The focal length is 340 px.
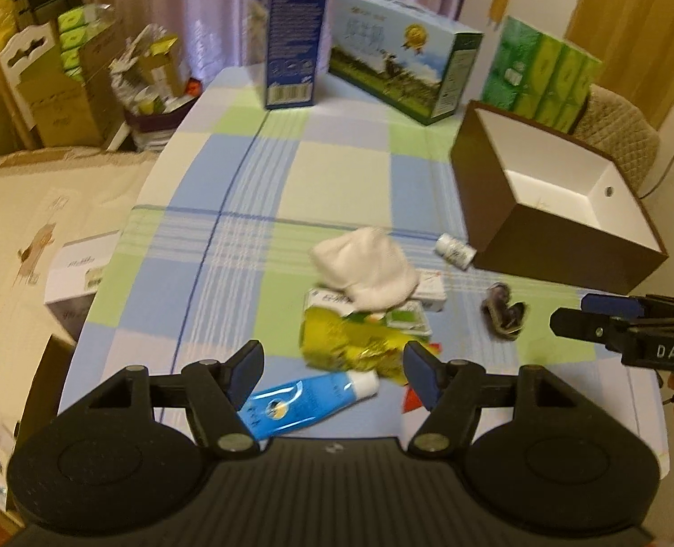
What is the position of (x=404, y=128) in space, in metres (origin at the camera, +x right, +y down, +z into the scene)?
(0.123, -0.265, 0.566)

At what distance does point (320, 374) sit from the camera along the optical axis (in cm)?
30.4

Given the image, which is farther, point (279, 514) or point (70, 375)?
point (70, 375)

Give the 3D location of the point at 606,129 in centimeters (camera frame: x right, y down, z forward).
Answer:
(72.7, -38.0, 61.6)

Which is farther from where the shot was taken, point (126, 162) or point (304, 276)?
point (126, 162)

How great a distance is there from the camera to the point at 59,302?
36.7 centimetres

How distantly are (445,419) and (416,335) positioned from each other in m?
0.222

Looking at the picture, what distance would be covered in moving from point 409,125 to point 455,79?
0.131m

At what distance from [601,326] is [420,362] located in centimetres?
13.6

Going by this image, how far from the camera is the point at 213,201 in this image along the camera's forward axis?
408 millimetres

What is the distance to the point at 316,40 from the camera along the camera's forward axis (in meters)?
0.450

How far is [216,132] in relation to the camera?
48.9 centimetres

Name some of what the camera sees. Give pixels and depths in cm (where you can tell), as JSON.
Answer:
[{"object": "yellow-green packet", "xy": [347, 345], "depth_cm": 26.9}, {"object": "printed box", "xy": [400, 54], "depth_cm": 51.1}, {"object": "quilted chair", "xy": [620, 125]}, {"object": "small white bottle", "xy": [454, 251], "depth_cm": 39.1}, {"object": "white cloth", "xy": [365, 268], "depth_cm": 29.8}, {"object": "blue carton", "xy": [294, 44], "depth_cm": 44.5}]

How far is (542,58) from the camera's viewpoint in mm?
425

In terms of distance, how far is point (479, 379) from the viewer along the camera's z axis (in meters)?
0.090

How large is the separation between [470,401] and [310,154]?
465mm

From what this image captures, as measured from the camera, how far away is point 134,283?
0.326 meters

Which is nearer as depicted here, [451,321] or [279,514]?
[279,514]
